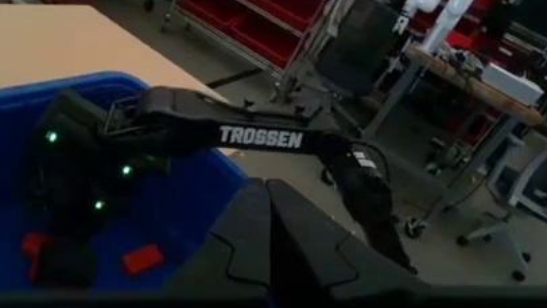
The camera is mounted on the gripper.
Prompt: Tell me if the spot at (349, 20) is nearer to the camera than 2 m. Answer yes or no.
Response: no

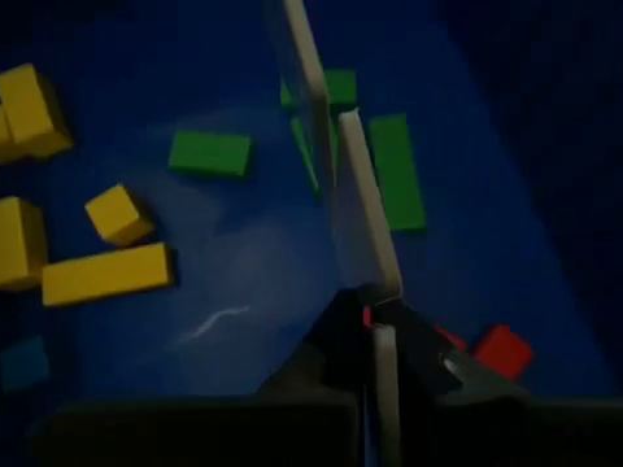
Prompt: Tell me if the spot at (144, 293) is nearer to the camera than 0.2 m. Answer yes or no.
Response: no

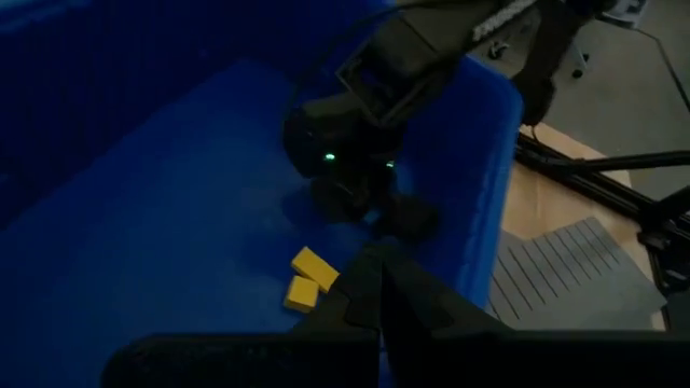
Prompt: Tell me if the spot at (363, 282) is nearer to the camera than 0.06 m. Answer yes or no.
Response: no

